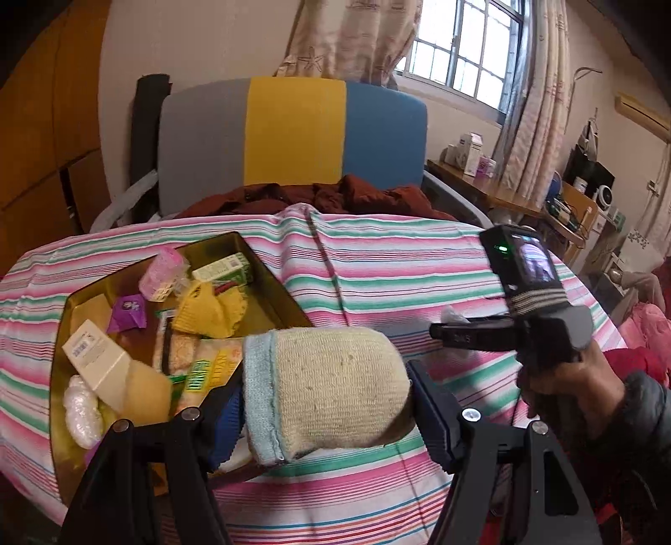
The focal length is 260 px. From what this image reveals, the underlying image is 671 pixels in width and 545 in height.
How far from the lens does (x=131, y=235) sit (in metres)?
0.41

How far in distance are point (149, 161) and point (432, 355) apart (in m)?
1.23

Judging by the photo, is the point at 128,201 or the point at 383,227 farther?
the point at 128,201

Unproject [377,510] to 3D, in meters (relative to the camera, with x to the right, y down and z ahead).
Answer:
(0.038, 0.174, 0.149)

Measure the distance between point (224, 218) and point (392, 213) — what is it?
1.308 feet

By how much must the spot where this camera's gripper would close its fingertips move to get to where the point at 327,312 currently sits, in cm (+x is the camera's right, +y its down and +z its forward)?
(-0.2, -1.3, 17.0)

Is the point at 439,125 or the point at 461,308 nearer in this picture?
the point at 461,308

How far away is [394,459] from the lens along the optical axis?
0.603 ft

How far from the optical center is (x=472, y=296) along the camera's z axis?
1.258 ft

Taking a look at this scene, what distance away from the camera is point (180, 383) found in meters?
0.18

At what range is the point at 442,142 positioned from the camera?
1.20 m

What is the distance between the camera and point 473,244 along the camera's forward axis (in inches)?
20.37

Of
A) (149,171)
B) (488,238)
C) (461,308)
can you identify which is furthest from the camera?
(149,171)

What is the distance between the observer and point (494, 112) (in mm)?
1114

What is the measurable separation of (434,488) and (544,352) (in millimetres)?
144

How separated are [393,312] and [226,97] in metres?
0.99

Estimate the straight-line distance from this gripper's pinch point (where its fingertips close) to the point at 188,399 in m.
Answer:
0.12

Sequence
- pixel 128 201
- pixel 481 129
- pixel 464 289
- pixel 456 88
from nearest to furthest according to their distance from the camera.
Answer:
pixel 464 289, pixel 128 201, pixel 456 88, pixel 481 129

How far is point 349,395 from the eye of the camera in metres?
0.09

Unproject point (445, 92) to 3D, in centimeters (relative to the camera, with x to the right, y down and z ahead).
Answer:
(66.4, -115.3, 102.6)

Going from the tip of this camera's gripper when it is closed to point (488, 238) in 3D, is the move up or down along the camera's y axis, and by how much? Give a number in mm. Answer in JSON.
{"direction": "up", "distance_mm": 79}

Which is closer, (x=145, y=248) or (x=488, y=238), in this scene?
(x=488, y=238)

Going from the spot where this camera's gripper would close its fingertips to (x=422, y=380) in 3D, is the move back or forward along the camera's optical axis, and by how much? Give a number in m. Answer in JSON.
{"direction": "back", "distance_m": 0.035}

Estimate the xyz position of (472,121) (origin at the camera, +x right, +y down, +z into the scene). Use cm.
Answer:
(85.9, -103.3, 111.9)

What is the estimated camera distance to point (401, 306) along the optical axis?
0.34 metres

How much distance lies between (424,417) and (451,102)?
5.423 feet

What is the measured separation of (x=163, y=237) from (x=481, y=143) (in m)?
1.40
